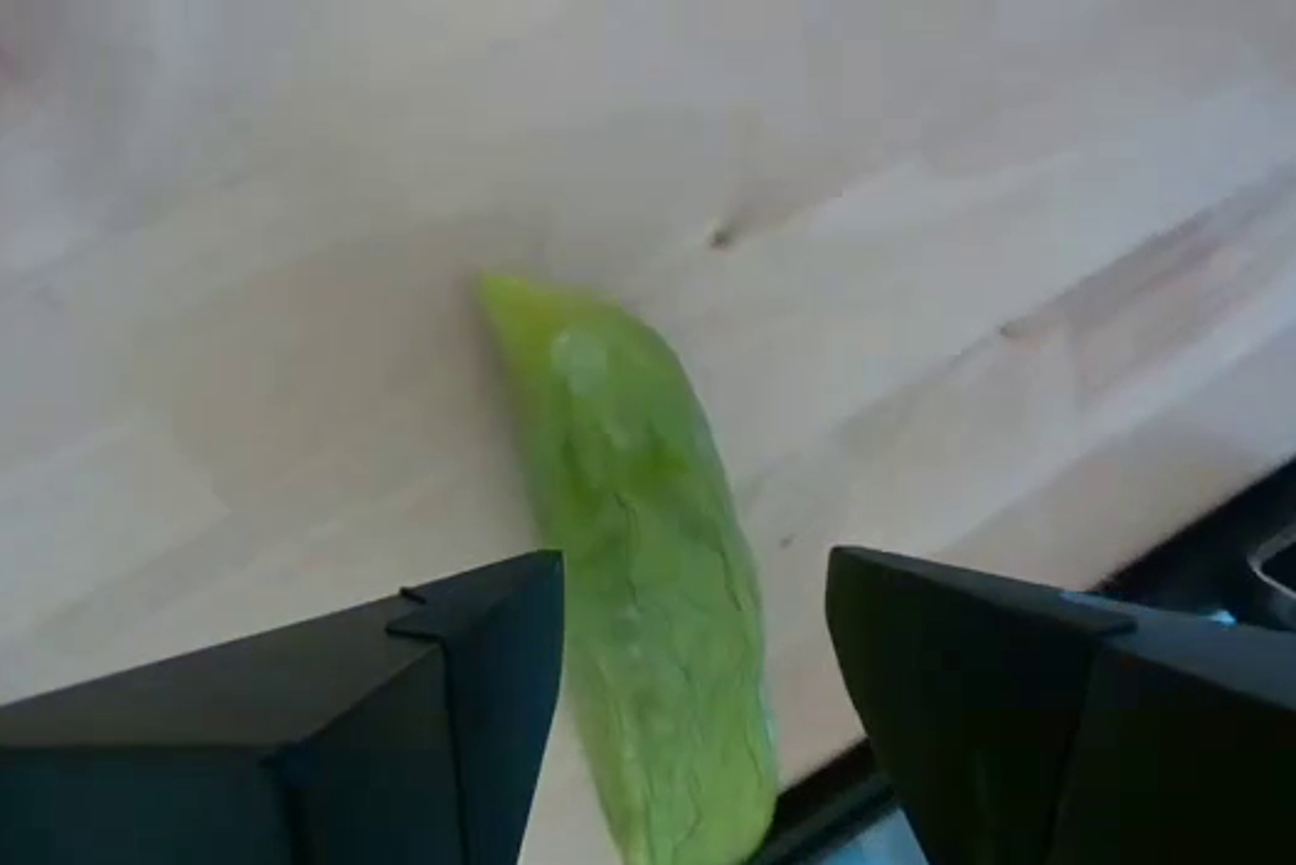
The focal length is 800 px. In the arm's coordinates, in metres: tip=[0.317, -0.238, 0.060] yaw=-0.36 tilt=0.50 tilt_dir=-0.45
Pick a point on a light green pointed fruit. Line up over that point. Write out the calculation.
Light green pointed fruit: pixel (631, 494)
Spot straight below the gripper: (588, 506)
Offset right in the image ≈ 0.008 m
Offset up in the image ≈ 0.002 m
Image right, in the arm's axes = (cos(yaw), sin(yaw)) = (cos(-0.36), sin(-0.36)) = (0.936, -0.352)
Image up, in the arm's axes = (-sin(yaw), cos(yaw)) = (0.352, 0.936)
Move = offset right × image right + offset up × image up = 0.008 × (0.936, -0.352) + 0.002 × (0.352, 0.936) = (0.008, -0.001) m
New position = tip + move = (0.317, -0.238) + (0.008, -0.001) = (0.325, -0.239) m
Distance to move = √(0.008² + (-0.001)²) = 0.008 m
Lined up to begin with (within 0.02 m)? 0.008 < 0.02, so yes
